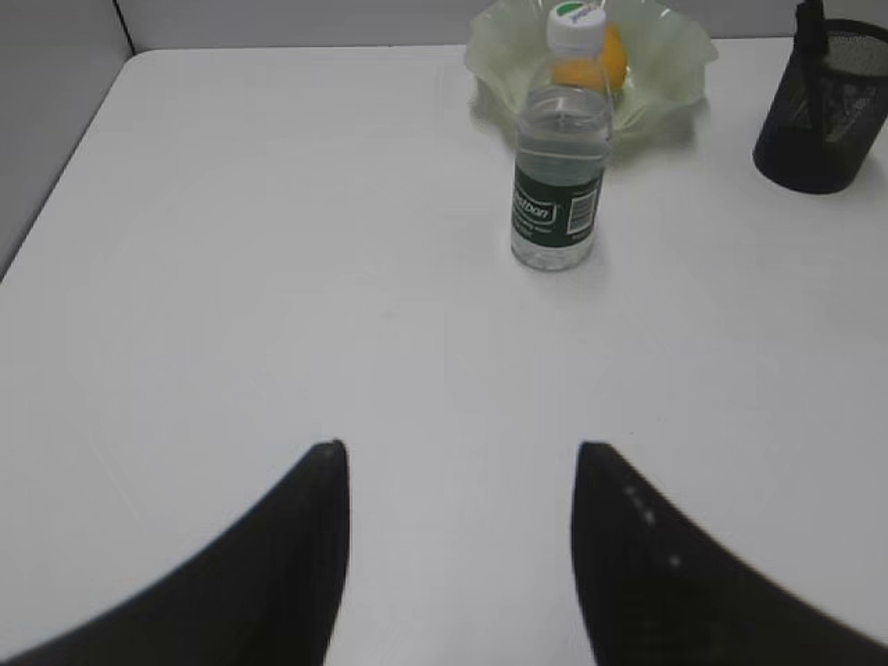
Question: Would moving the gripper 50 centimetres in its pointing direction leave it still before the bottle @ [565, 121]? Return a boolean.
Answer: false

Question: How far above or below the gripper's pointing line is the bottle @ [565, 121] in the wrist camera image (cm)?
Answer: Around 3.5 centimetres up, I think.

Question: Sideways, where's the bottle @ [565, 121] compared to the fingertips (cm)?
Answer: My estimate is 6.6 centimetres to the right.

